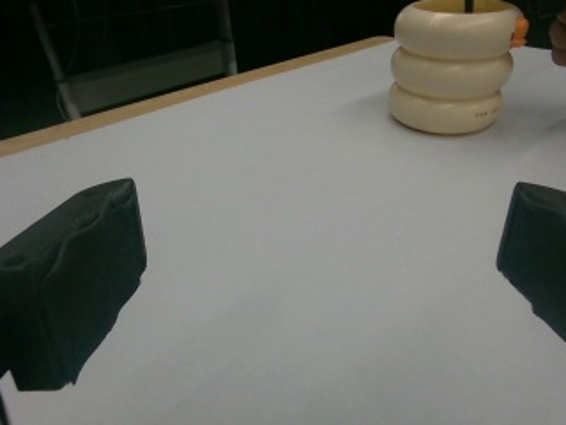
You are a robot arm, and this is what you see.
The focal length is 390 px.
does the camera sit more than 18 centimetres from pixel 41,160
yes
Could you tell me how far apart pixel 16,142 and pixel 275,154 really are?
29.9 centimetres
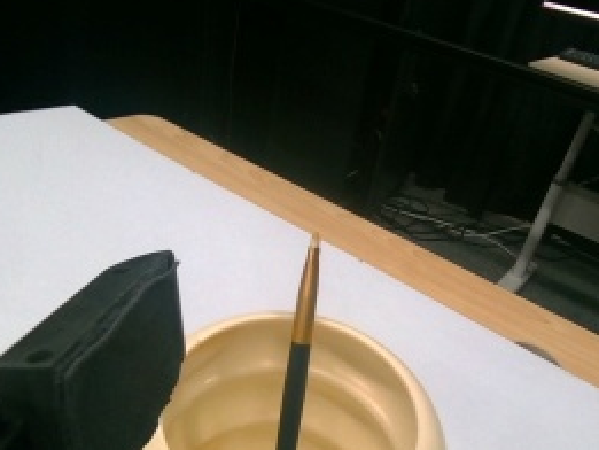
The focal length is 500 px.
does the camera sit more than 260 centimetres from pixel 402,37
no
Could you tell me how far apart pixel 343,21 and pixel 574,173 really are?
89.7 centimetres
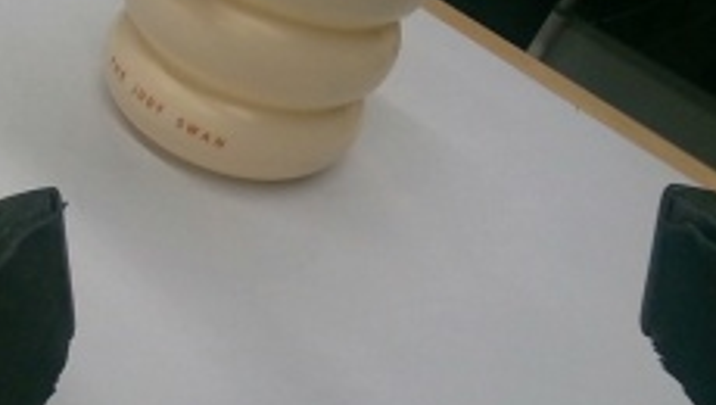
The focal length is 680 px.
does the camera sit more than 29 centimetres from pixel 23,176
no
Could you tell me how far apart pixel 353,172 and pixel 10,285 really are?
21.2 centimetres
